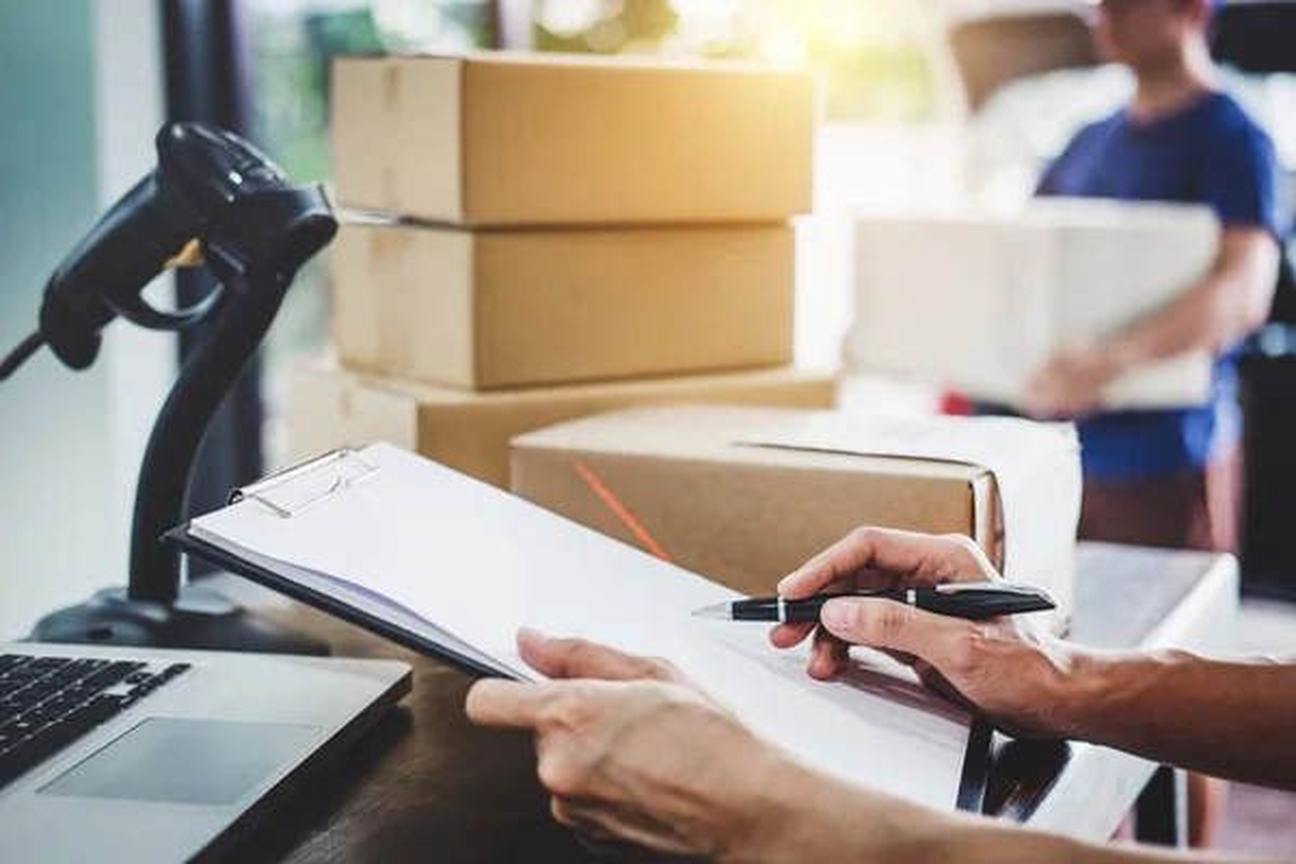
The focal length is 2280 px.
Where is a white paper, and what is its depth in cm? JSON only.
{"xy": [601, 601], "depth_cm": 86.6}
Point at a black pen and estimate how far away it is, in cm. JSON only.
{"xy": [919, 599], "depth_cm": 85.9}
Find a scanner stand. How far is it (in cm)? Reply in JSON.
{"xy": [165, 510], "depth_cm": 98.4}
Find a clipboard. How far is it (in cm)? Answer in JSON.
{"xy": [405, 618], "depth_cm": 80.1}
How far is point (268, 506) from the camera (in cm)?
83.5
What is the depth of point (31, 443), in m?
1.15
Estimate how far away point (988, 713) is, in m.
0.86
